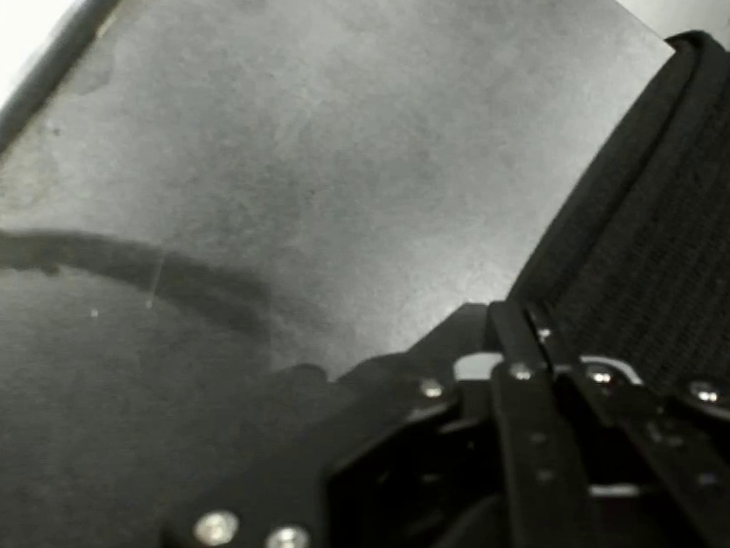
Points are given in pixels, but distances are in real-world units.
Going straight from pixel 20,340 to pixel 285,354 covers 6.1cm.
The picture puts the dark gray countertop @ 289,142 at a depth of 17.3cm.
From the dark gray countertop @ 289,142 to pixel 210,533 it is 11.2cm.
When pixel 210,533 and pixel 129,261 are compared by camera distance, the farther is pixel 129,261.
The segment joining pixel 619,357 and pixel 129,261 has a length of 13.2cm.
